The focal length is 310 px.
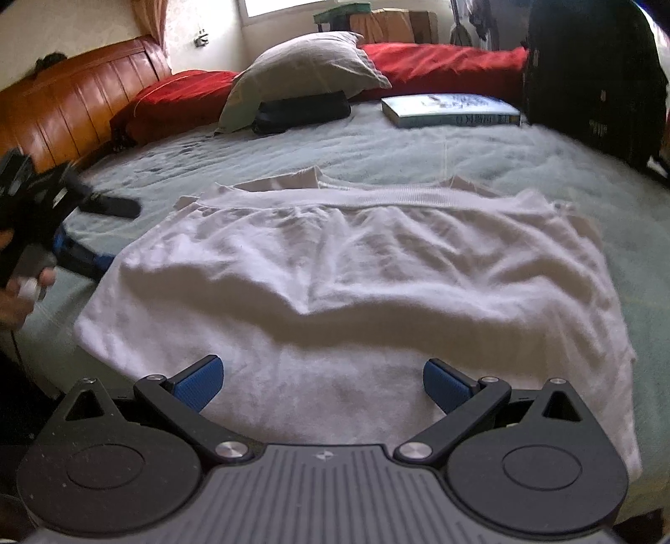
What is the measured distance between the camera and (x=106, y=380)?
0.615 feet

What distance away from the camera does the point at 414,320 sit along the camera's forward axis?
17.3 centimetres

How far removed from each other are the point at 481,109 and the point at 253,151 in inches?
17.42

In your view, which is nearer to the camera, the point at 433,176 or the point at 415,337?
the point at 415,337

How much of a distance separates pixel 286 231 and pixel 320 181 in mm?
112

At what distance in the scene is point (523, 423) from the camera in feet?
0.199

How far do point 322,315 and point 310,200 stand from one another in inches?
5.80

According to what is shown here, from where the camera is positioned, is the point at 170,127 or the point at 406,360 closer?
the point at 406,360

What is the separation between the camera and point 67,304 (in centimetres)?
26.6

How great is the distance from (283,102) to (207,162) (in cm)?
25.5

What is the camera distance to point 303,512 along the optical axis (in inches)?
1.67

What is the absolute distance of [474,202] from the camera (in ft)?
0.810

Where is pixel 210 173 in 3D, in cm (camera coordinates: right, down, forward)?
(-19.1, -18.9, 46.5)

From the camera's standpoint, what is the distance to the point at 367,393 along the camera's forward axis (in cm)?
15.7

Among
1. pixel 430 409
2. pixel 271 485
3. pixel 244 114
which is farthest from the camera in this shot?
pixel 244 114

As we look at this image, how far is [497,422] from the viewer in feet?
0.259

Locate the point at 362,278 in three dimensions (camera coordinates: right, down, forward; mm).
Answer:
(23, -7, 207)

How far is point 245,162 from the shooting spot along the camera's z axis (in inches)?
18.67

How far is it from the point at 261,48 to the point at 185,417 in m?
2.843

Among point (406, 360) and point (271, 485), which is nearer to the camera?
point (271, 485)

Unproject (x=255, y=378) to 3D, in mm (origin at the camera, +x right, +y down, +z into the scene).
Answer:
(-42, 52, 174)

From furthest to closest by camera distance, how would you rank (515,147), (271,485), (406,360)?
(515,147), (406,360), (271,485)

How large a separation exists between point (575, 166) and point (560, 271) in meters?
0.304
